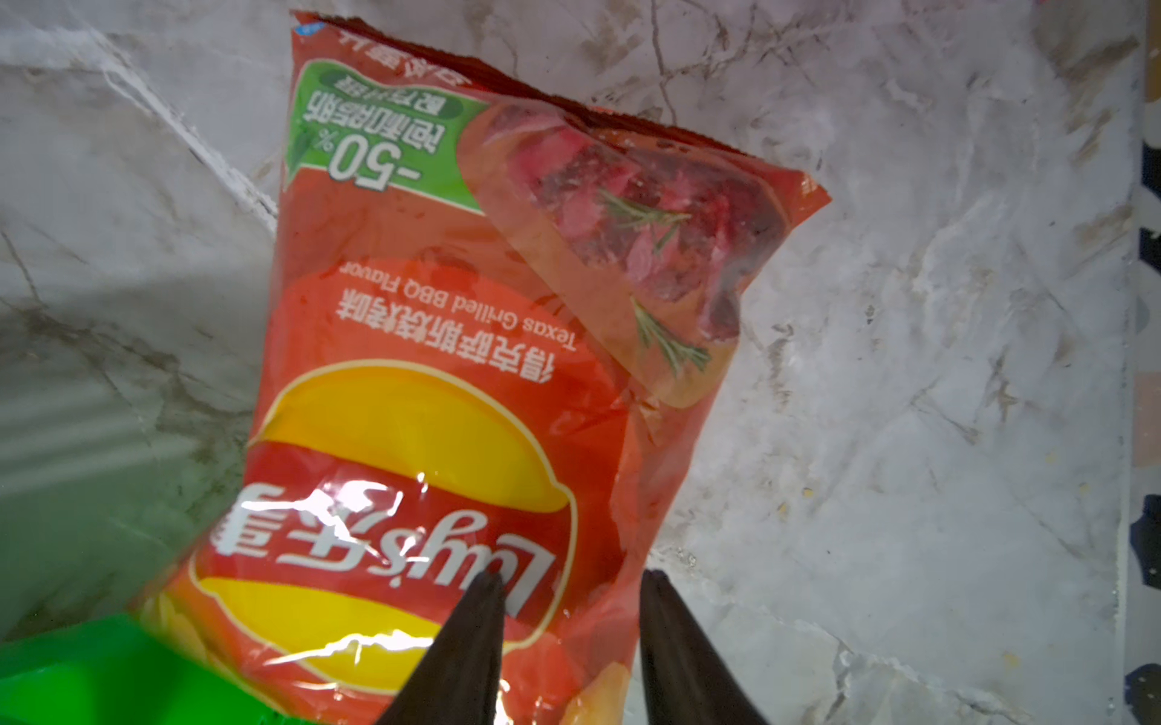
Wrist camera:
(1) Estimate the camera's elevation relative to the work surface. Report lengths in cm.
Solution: 17.2 centimeters
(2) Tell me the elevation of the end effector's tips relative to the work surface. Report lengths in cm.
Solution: 8.5 centimeters
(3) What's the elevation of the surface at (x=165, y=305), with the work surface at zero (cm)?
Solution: 0.0 centimeters
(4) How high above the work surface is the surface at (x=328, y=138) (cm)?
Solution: 7.2 centimeters
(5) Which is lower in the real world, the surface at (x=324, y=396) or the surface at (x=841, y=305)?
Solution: the surface at (x=841, y=305)
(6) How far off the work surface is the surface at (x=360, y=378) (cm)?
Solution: 8.8 centimeters
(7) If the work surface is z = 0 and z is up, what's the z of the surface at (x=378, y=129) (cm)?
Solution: 7.3 centimeters
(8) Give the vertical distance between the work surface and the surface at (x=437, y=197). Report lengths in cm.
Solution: 7.9 centimeters
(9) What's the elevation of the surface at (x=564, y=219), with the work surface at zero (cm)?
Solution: 8.1 centimeters
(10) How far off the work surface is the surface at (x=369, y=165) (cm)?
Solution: 7.6 centimeters
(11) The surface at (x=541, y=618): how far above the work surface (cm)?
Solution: 9.0 centimeters
